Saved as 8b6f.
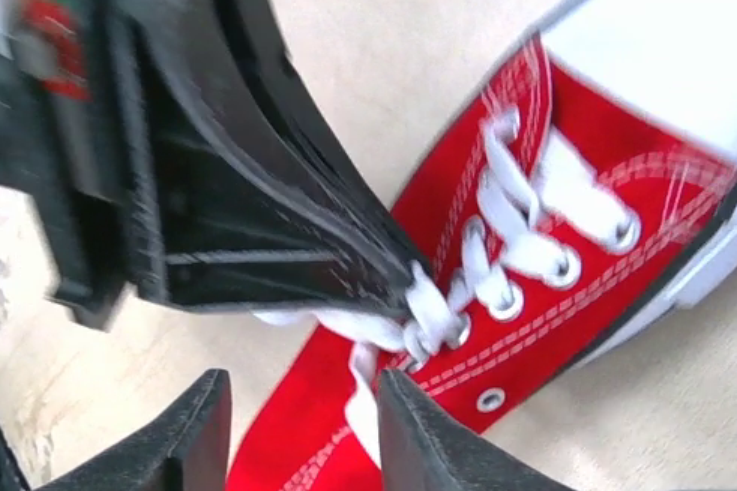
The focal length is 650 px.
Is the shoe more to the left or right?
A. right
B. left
A
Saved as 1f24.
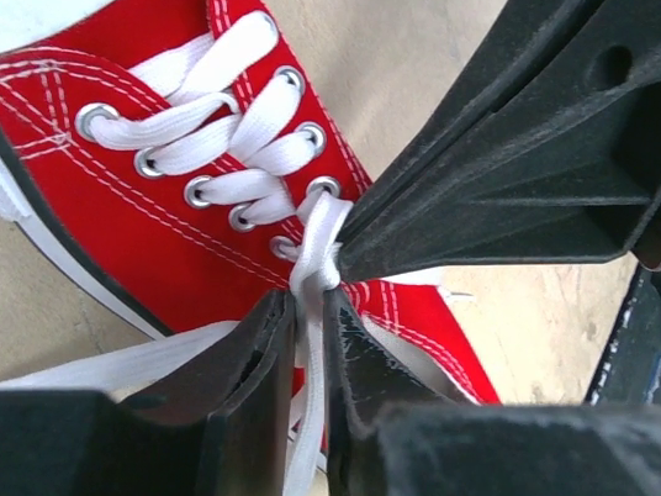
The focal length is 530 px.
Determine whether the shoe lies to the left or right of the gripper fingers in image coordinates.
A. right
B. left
B
